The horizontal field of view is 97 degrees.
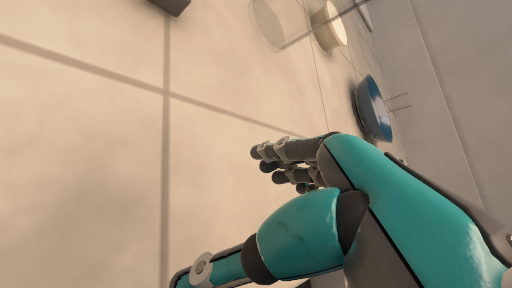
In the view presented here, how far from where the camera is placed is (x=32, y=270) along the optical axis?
11.2cm

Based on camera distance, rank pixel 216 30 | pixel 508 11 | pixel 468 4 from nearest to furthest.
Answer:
1. pixel 216 30
2. pixel 508 11
3. pixel 468 4

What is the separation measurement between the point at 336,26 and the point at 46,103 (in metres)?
0.59

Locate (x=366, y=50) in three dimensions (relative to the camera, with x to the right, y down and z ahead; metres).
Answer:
(0.563, -0.476, 1.148)

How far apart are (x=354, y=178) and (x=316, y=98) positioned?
0.42 meters

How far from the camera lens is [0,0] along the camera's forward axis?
0.13 meters

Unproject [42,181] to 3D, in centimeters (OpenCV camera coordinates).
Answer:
(-11.7, 2.1, 12.3)

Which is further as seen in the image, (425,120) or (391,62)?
(391,62)

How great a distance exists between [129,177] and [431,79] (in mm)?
1843

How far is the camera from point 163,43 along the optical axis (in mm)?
208

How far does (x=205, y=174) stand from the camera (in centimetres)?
20.6

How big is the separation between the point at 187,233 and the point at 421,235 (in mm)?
170

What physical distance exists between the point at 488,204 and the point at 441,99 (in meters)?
0.64

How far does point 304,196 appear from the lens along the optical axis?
62 mm

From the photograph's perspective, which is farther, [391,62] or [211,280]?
[391,62]

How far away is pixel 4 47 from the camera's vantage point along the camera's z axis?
0.13m

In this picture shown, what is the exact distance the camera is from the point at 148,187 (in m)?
0.17

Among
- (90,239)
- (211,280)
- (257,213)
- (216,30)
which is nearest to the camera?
(211,280)

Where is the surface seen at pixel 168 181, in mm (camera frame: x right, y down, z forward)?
(-69, 30, 178)

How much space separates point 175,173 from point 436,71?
1851 mm

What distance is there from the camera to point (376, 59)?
136.1 centimetres

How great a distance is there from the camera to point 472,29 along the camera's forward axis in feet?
4.52
